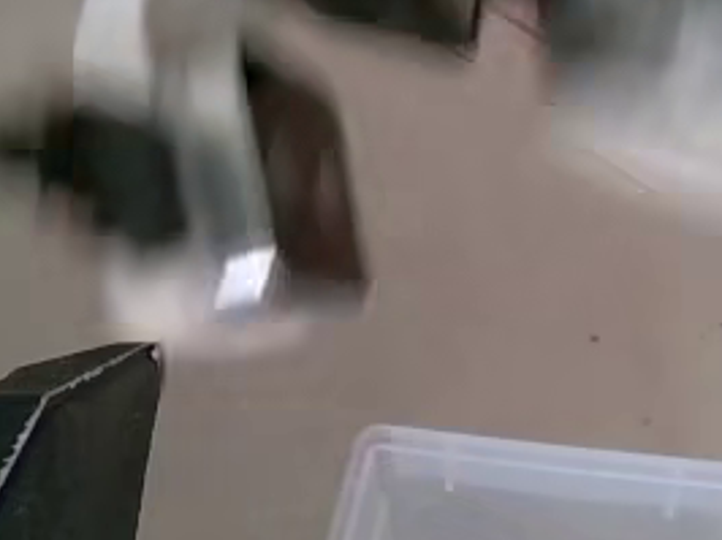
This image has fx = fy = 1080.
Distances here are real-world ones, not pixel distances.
**Say how far the spot at pixel x=595, y=318 is from the spot at pixel x=601, y=335.**
0.7 centimetres

**distance camera the spot at pixel x=430, y=473**
26.6 centimetres

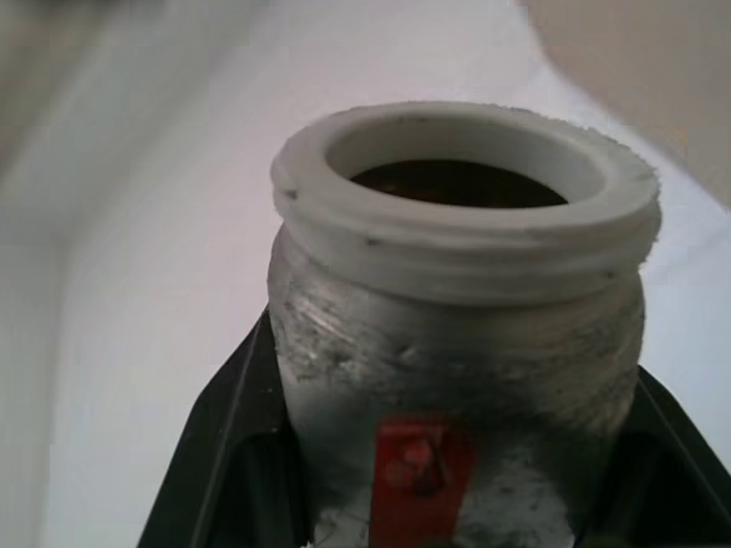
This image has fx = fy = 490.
**Say how far the spot at pixel x=348, y=376 is from the jar at x=456, y=316.**
1.4 centimetres

**distance camera the jar at x=456, y=316**
5.2 centimetres

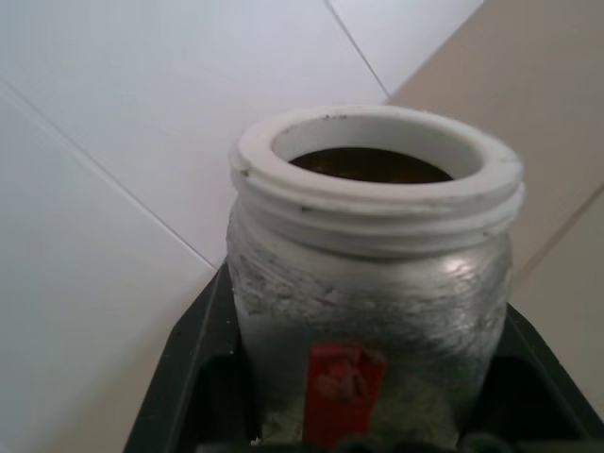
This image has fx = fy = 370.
**Say how far the spot at pixel x=583, y=199 is from the jar at x=373, y=284.**
25.9 centimetres

**distance camera the jar at x=373, y=284**
5.3 centimetres

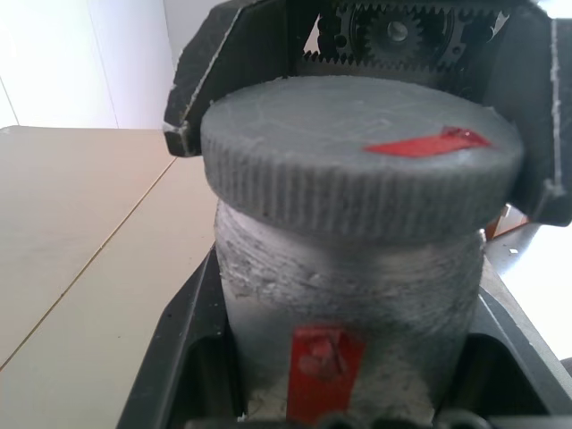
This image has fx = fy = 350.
**Say how far the jar at x=349, y=298 is from the spot at pixel x=382, y=388.**
1.8 centimetres

**distance camera the spot at pixel x=104, y=268**
34.2 centimetres

